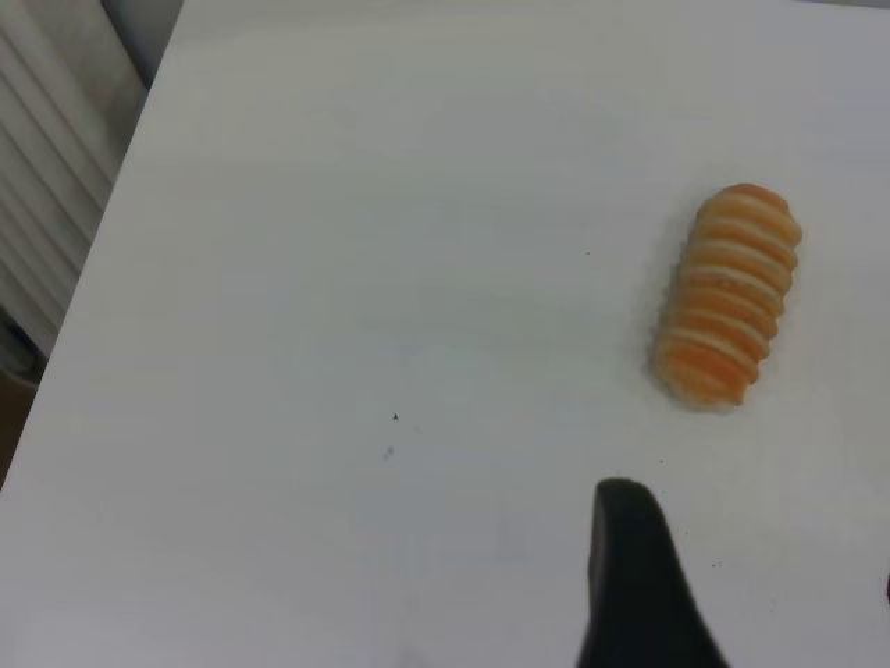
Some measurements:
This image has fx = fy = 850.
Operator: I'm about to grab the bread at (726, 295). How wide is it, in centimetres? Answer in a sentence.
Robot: Side to side, the width of the bread at (726, 295) is about 6.3 centimetres.
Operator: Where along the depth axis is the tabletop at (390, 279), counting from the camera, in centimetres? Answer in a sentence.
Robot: The tabletop at (390, 279) has a depth from the camera of 53.8 centimetres.
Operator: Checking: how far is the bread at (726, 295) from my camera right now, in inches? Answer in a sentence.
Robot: The distance from the camera to the bread at (726, 295) is 18.8 inches.
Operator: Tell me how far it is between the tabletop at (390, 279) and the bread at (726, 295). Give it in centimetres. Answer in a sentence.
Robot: The straight-line distance between the tabletop at (390, 279) and the bread at (726, 295) is 20.2 centimetres.
